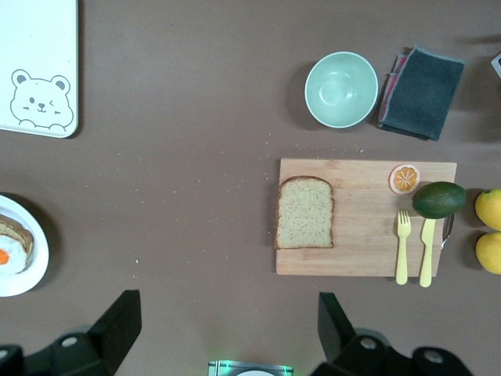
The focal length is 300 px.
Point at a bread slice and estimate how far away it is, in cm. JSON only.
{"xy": [305, 205], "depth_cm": 57.3}
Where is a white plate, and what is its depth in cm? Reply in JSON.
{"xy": [18, 283], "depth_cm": 62.5}
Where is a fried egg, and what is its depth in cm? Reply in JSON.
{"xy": [12, 254], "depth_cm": 59.5}
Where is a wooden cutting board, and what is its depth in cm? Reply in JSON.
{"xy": [364, 227], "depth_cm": 59.1}
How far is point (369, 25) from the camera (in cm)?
51.8
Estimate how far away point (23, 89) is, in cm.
54.8
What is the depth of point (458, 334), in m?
0.660
